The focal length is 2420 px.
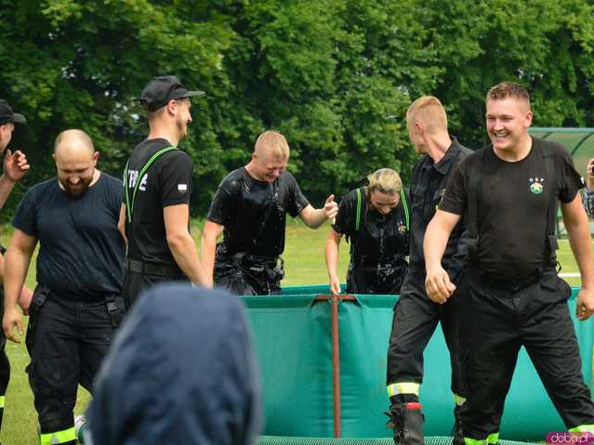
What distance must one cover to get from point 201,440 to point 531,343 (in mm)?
7613

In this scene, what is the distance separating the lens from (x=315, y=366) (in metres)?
15.6

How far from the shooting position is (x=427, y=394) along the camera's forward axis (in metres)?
15.8

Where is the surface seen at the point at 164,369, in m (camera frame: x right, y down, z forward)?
(-0.27, 0.30, 4.90)

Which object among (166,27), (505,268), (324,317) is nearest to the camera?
(505,268)

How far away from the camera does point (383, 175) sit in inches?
680

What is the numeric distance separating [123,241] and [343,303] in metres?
2.15

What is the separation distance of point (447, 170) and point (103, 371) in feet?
30.8

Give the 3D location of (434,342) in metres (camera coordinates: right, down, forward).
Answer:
(0.91, 0.79, 15.97)

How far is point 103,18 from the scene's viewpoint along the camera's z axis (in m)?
71.4

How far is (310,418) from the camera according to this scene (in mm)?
15641

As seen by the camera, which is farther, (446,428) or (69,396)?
(446,428)

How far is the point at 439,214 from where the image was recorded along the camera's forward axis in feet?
42.1

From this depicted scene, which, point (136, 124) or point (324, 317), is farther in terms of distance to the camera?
point (136, 124)

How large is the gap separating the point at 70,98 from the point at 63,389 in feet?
196

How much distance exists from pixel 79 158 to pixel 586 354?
4.52 m

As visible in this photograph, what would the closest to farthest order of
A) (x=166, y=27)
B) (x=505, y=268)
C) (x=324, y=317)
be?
(x=505, y=268)
(x=324, y=317)
(x=166, y=27)

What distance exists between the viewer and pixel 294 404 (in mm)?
15734

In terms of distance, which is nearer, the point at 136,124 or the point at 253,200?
the point at 253,200

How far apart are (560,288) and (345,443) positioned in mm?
3132

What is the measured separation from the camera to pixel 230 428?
5082mm

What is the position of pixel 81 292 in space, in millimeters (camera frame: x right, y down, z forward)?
(-1199, 388, 13445)

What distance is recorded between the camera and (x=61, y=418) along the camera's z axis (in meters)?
13.5
